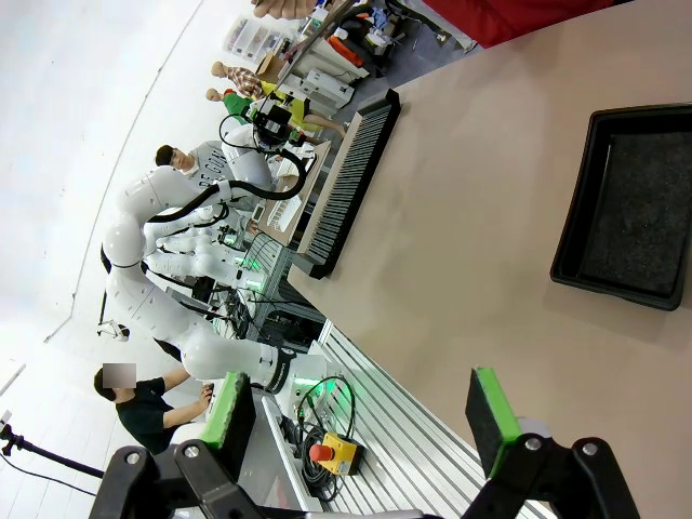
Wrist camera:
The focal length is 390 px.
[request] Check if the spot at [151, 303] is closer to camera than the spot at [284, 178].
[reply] yes
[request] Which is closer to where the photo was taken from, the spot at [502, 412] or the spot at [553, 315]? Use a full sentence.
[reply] The spot at [502, 412] and the spot at [553, 315] differ in depth, and the closer of them is the spot at [502, 412].
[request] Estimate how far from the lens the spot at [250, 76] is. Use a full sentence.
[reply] The depth of the spot at [250, 76] is 361.0 cm.
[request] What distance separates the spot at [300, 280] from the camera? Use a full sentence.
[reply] The camera is separated from the spot at [300, 280] by 105.4 cm.
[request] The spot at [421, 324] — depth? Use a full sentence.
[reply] As far as I can tell, the spot at [421, 324] is 52.8 cm from the camera.
